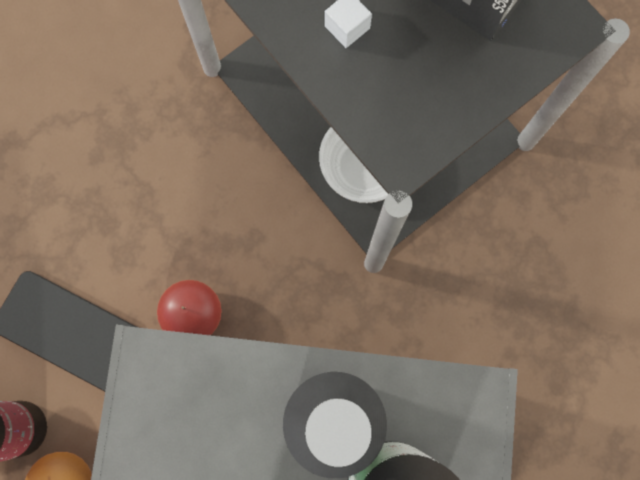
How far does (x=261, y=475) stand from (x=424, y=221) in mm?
403

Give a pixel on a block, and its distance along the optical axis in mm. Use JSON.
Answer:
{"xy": [347, 20], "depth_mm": 608}

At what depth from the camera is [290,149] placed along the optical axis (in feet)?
2.976

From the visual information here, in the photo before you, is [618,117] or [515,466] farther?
[618,117]

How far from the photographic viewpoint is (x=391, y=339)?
87.1 cm

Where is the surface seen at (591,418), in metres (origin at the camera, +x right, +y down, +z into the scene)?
(0.297, 0.195, 0.855)

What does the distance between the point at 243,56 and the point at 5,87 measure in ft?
0.935

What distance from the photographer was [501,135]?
0.910 meters

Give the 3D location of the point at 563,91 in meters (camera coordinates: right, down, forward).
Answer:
(0.232, -0.141, 0.744)

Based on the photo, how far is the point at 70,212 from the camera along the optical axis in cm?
90.0

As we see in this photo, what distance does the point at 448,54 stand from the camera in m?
0.630

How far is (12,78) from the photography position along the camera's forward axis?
931mm

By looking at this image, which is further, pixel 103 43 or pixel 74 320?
pixel 103 43

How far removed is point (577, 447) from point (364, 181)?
1.227 feet

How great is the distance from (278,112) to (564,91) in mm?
330

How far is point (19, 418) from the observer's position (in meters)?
0.783

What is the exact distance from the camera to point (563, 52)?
630mm

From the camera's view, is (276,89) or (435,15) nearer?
(435,15)
